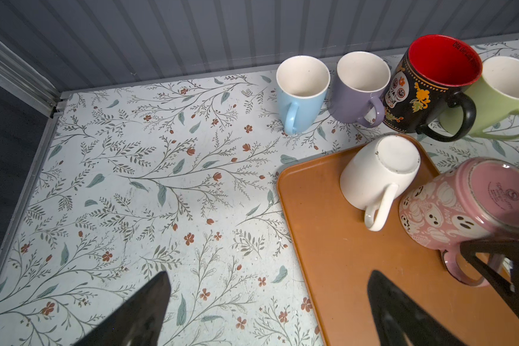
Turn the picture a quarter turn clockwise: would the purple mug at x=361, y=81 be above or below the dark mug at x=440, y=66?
above
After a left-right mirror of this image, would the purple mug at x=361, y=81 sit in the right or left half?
left
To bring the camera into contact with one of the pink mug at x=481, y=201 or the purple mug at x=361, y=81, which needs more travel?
the purple mug
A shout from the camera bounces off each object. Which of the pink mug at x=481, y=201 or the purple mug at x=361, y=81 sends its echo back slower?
the purple mug
